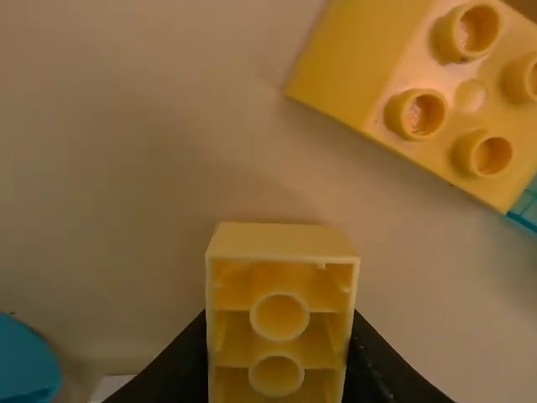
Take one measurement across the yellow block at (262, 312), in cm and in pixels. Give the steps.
Actual size ≈ 3.3 cm
Edges: (206, 312), (353, 312)
Size in the image = 353 - 206 = 147 px
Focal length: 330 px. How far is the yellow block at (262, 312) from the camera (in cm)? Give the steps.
Depth = focal length · actual size / size in the image = 330 · 3.3 / 147 = 7.4 cm
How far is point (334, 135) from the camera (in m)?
0.084
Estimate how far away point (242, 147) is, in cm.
8.5
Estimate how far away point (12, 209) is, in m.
0.088
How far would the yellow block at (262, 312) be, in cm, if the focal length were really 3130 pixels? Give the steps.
Depth = focal length · actual size / size in the image = 3130 · 3.3 / 147 = 70.3 cm
